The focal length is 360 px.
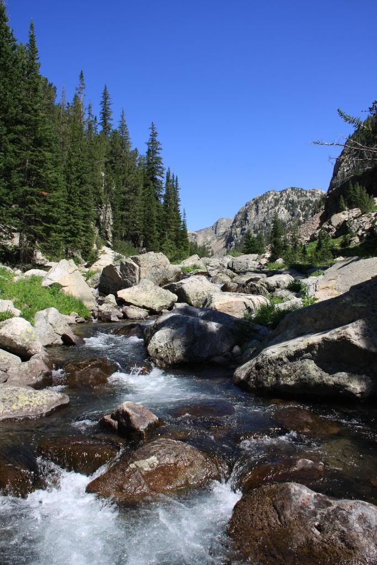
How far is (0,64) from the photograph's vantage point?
91.7ft

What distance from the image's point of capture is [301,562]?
3.64 m

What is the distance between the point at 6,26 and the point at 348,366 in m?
37.4

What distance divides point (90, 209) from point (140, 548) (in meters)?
40.0

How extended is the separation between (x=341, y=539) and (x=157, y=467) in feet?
8.60

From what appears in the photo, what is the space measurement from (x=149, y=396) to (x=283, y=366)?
3261mm

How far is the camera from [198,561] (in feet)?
13.1

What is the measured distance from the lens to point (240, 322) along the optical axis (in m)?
12.2

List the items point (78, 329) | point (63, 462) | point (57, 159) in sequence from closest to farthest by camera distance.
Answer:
point (63, 462) → point (78, 329) → point (57, 159)

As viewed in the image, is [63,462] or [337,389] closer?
[63,462]

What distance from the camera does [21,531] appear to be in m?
4.50

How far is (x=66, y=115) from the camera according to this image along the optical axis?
7819cm

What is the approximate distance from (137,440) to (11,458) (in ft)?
6.61

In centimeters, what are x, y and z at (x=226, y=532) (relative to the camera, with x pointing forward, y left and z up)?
(437, -46, -303)

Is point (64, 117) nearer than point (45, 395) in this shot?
No

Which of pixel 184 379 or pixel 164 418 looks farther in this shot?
pixel 184 379

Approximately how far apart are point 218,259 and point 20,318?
51051mm

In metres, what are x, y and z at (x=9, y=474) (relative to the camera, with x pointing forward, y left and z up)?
(5.36, 2.67, -2.87)

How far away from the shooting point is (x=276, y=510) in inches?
167

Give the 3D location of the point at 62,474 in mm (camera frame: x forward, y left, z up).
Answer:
(5551, 1950, -2968)

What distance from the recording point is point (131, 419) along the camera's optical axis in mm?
6473

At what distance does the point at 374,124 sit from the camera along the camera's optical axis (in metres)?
7.41

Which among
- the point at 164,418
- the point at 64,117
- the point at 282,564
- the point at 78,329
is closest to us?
the point at 282,564
